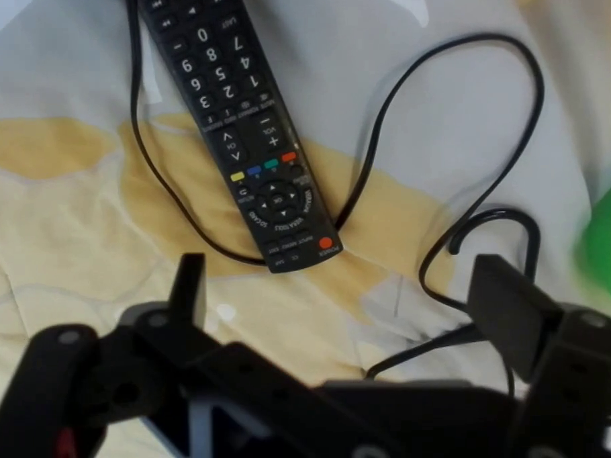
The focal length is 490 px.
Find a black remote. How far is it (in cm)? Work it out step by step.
Position in the image: (243, 122)
Edge pixels: (200, 130), (280, 96)
Apparent size = sqrt((280 - 200)^2 + (130 - 96)^2) = 87 px
True size: about 4.8 cm
Distance = focal length * true size / apparent size = 490 * 4.8 / 87 = 27.0 cm
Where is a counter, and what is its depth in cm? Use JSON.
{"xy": [12, 256], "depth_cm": 31.8}
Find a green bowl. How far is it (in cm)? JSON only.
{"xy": [605, 236], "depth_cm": 30.7}
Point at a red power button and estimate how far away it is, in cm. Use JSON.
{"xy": [324, 242], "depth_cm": 30.6}
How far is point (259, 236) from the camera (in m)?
0.30
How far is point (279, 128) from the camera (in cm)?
27.4
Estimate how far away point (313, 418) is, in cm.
7.6
